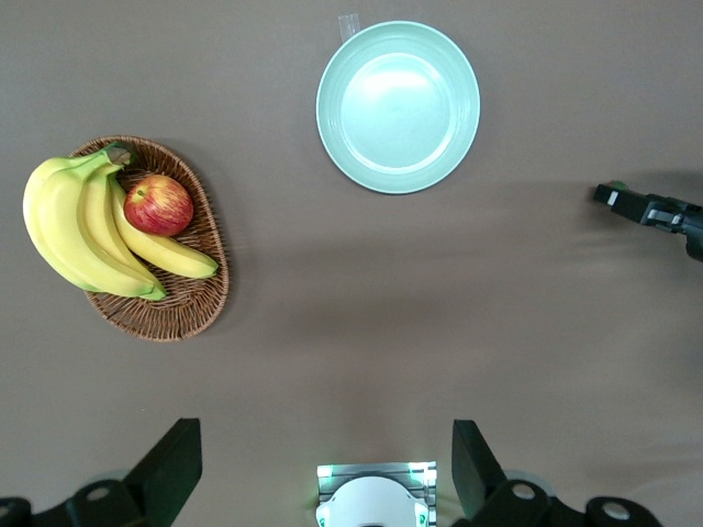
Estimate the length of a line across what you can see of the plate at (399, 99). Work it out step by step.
Real size ~ 19.7 cm
Opposite edges: (316, 107), (479, 107)
Apparent size = 479 - 316 = 163 px
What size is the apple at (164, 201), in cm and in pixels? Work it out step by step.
Real size ~ 7.3 cm
Opposite edges: (137, 229), (181, 185)
Apparent size = sqrt((181 - 137)**2 + (229 - 185)**2) = 62 px
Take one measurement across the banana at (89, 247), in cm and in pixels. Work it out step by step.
Real size ~ 14.3 cm
Opposite edges: (64, 169), (104, 291)
Apparent size = sqrt((104 - 64)**2 + (291 - 169)**2) = 128 px
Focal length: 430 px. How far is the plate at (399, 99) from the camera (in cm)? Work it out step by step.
Depth = focal length * real size / apparent size = 430 * 19.7 / 163 = 52.0 cm
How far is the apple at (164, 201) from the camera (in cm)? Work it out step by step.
Depth = focal length * real size / apparent size = 430 * 7.3 / 62 = 50.6 cm
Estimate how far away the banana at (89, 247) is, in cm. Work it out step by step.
Depth = focal length * real size / apparent size = 430 * 14.3 / 128 = 48.0 cm
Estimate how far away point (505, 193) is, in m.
0.563
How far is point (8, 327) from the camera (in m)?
0.625
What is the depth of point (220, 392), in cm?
65.3
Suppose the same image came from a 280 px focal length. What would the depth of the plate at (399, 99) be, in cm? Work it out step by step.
Depth = focal length * real size / apparent size = 280 * 19.7 / 163 = 33.8 cm
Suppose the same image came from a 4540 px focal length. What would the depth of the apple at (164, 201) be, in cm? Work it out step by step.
Depth = focal length * real size / apparent size = 4540 * 7.3 / 62 = 534.5 cm
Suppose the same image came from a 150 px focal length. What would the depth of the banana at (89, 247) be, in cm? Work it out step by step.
Depth = focal length * real size / apparent size = 150 * 14.3 / 128 = 16.8 cm
